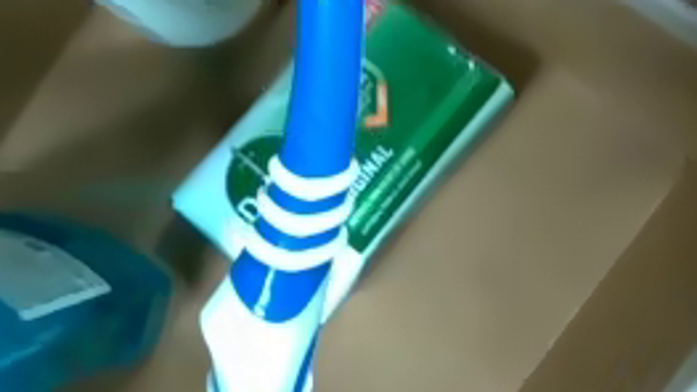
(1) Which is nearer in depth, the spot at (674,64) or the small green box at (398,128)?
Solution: The spot at (674,64)
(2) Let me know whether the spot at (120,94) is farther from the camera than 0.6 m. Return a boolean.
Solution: False
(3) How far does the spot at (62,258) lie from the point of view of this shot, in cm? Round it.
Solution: 23 cm
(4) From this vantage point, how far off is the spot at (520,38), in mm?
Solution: 258 mm
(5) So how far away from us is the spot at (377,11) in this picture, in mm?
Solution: 246 mm
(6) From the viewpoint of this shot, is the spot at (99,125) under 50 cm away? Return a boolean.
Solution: True
